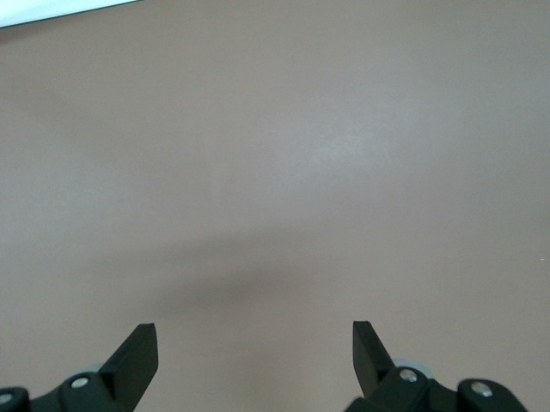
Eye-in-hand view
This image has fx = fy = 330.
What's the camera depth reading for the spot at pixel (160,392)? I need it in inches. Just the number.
25.8
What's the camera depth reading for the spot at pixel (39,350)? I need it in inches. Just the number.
26.2
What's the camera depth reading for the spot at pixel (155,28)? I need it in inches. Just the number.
23.8
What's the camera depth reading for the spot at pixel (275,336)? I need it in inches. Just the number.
24.9
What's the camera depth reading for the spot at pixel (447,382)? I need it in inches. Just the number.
24.3
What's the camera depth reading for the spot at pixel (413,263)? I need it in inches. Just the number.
23.9
